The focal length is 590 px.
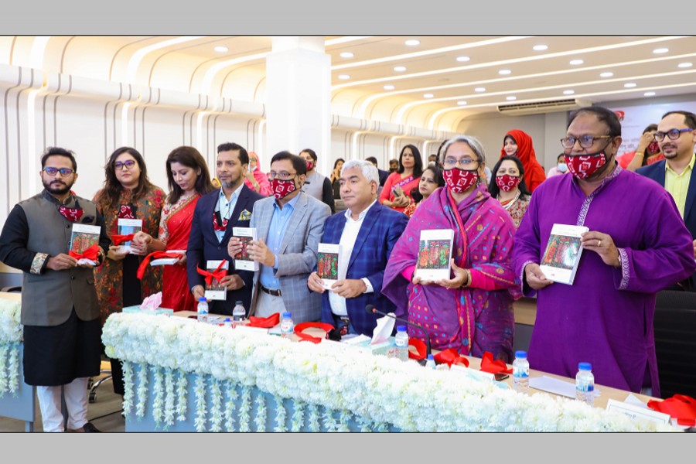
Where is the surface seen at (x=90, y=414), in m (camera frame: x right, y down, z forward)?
(-1.75, 1.24, 3.98)

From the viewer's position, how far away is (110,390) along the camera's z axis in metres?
4.58

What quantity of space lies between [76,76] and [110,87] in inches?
19.3

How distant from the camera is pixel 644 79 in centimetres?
1219

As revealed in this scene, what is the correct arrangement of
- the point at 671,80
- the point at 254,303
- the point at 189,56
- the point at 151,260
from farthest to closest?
the point at 671,80, the point at 189,56, the point at 151,260, the point at 254,303

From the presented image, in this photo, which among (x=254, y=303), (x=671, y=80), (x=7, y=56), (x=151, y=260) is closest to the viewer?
(x=254, y=303)

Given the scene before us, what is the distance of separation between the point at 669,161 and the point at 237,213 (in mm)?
2539

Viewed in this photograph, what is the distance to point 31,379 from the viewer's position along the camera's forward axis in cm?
330

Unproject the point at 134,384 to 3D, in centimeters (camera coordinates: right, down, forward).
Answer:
(-104, 75, 288)

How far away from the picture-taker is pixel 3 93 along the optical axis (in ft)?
24.9

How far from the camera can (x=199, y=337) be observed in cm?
256

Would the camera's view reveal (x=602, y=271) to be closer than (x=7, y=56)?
Yes

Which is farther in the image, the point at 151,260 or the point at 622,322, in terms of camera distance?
the point at 151,260

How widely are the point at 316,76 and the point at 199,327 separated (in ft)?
18.4

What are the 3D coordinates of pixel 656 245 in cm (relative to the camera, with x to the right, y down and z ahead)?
(110, 5, 209)

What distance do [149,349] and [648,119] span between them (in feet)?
48.3

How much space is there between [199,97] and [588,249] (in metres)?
8.64

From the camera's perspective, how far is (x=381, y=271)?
299cm

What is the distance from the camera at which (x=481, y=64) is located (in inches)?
414

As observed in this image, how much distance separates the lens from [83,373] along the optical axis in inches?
135

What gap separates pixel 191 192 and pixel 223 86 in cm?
725

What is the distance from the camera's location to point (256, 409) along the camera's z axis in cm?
244

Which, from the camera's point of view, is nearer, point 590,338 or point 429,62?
point 590,338
